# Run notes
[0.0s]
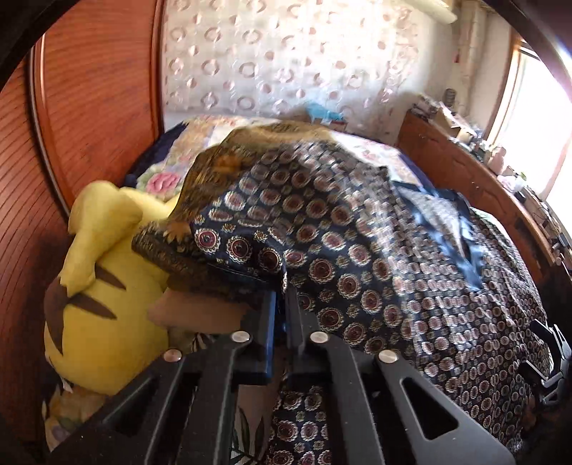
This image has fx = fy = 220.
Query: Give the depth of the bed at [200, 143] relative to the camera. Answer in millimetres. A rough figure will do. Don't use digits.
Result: Eight hundred two millimetres.
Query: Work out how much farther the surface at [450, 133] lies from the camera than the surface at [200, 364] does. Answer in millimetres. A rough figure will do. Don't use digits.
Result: One thousand one hundred nineteen millimetres.
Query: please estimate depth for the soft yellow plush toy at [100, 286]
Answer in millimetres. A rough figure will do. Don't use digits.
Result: Two hundred twenty-two millimetres.
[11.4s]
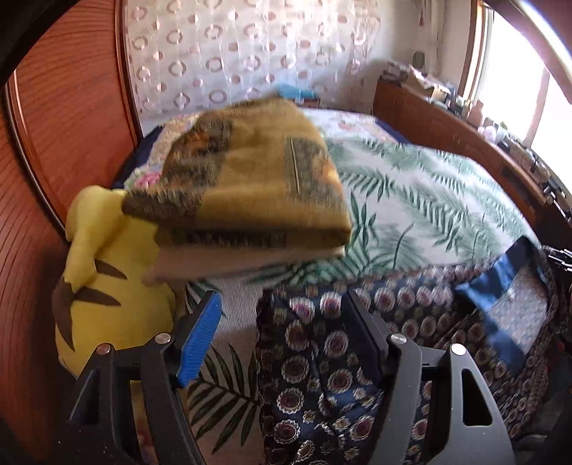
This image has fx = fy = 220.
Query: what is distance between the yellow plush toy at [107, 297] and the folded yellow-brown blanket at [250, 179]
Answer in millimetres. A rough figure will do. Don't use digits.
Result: Two hundred fifty-two millimetres.
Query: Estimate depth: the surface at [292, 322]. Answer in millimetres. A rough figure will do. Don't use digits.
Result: One hundred seven millimetres.
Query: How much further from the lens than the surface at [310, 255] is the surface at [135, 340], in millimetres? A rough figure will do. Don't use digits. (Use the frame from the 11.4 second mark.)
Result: Forty-eight millimetres.
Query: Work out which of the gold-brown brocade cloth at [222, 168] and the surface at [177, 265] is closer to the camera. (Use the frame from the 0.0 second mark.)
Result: The surface at [177, 265].
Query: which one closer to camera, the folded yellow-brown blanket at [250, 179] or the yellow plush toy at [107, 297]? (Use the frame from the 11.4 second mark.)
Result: The folded yellow-brown blanket.
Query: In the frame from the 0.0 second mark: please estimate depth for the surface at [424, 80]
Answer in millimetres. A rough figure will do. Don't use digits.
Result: One thousand three hundred twenty-six millimetres.
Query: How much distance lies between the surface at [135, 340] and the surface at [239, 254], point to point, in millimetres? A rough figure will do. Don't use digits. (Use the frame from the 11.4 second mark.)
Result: Two hundred eleven millimetres.
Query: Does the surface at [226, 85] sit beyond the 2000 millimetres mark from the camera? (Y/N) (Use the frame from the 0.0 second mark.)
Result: N.
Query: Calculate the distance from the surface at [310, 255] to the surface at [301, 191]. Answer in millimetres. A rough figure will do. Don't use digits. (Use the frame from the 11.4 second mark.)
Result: Fifty-two millimetres.
